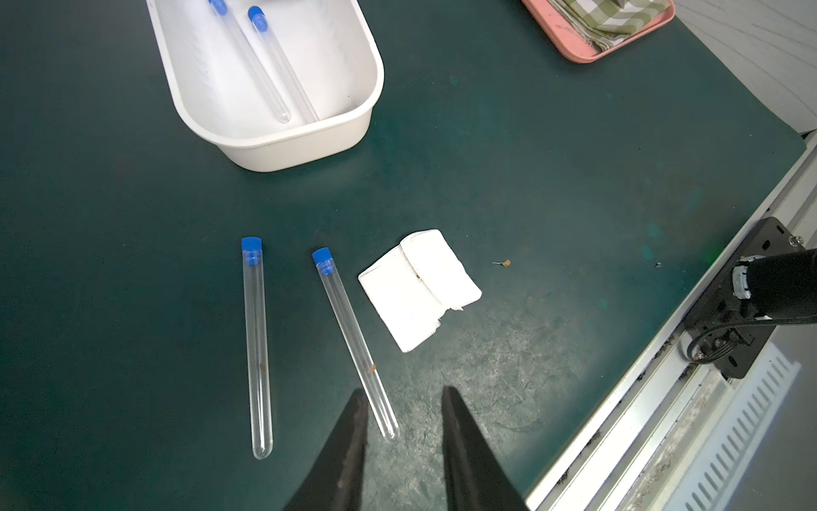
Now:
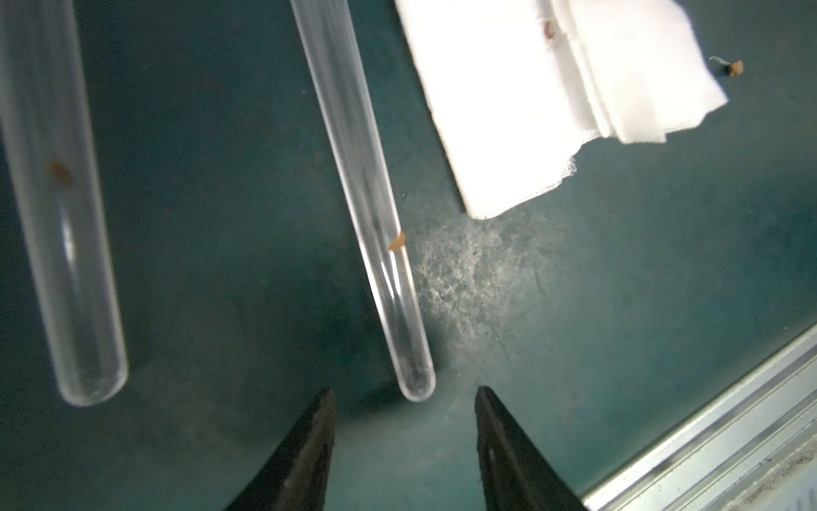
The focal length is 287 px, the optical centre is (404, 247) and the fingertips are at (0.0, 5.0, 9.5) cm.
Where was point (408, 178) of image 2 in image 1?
[374, 341]
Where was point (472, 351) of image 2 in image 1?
[418, 417]
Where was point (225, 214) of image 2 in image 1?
[308, 370]
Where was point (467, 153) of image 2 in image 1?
[396, 326]
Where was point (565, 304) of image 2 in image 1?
[461, 384]
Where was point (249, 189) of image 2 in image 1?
[316, 358]
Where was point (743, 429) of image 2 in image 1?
[613, 444]
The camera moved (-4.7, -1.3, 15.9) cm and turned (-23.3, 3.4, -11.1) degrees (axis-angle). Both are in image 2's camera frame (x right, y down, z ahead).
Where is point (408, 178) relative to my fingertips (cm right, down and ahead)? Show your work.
Same point in image 1: (374, 341)
Lens distortion: small
With the camera's turn undone = (374, 341) rotated by (23.3, -3.4, 11.1) degrees = (352, 213)
Disparity in x = 352 - 408 = -56 px
Pixels from centre = 352 - 404 = -52 px
Depth = (focal length * move right - pixels from centre * move ahead) / disparity = (287 * (-4.7) - (-52) * 15.9) / (-56) = (-1348.9 - (-826.8)) / (-56) = -522.1 / (-56) = 9.3 cm
Right of the camera = (x - centre x) * depth / focal length = (408 - 404) * 9.3 / 287 = 0.1 cm
Down from the camera = (y - centre y) * depth / focal length = (178 - 247) * 9.3 / 287 = -2.2 cm
Offset = (right, down, depth) - fingertips = (0.1, -2.2, 9.3) - (0.0, 5.0, 9.5) = (0.1, -7.2, -0.2) cm
Between the fingers? no
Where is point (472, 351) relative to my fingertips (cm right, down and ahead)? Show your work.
Same point in image 1: (418, 417)
Lens distortion: small
With the camera's turn undone = (418, 417) rotated by (23.3, -3.4, 11.1) degrees = (382, 283)
Disparity in x = 382 - 472 = -90 px
Pixels from centre = 382 - 404 = -22 px
Depth = (focal length * move right - pixels from centre * move ahead) / disparity = (287 * (-4.7) - (-22) * 15.9) / (-90) = (-1348.9 - (-349.8)) / (-90) = -999.1 / (-90) = 11.1 cm
Right of the camera ≈ 2.6 cm
Down from the camera ≈ 3.8 cm
Offset = (right, down, depth) - fingertips = (2.6, 3.8, 11.1) - (0.0, 5.0, 9.5) = (2.6, -1.2, 1.6) cm
Between the fingers? no
